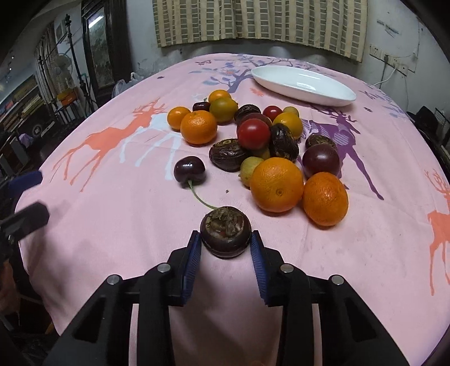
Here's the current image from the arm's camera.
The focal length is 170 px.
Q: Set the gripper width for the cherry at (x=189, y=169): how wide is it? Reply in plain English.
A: Maybe 3.0 cm.
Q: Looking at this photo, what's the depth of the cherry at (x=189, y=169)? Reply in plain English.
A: The camera is 15.3 cm from the cherry at (x=189, y=169).
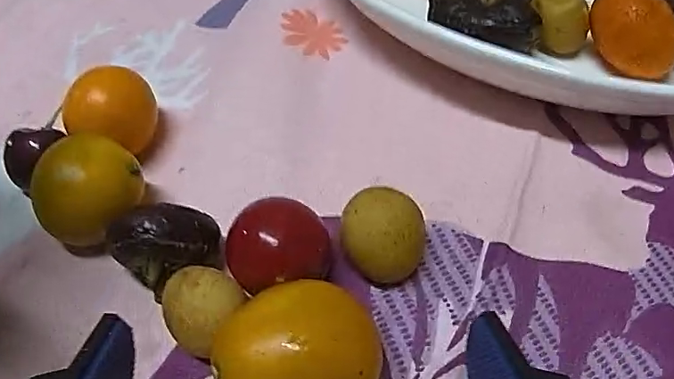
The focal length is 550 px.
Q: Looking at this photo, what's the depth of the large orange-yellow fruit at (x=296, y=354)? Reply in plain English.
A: The camera is 11.9 cm from the large orange-yellow fruit at (x=296, y=354).
